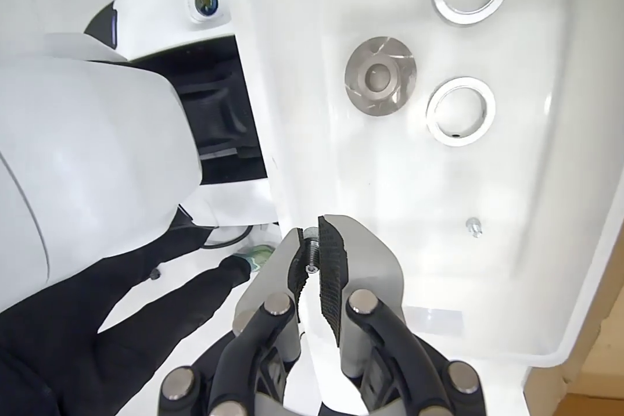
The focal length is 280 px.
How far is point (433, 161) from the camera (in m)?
0.24
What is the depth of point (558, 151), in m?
0.21
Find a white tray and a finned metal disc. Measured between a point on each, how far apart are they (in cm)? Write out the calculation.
White tray: pixel (530, 170), depth ≈ 22.1 cm
Finned metal disc: pixel (381, 83), depth ≈ 20.5 cm
Gap in the image plane ≈ 14.1 cm
Depth gap = 22.1 - 20.5 = 1.6 cm
Distance = √(gap in the image plane² + depth gap²) = √(14.1² + 1.6²) = 14.2 cm
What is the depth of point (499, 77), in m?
0.20
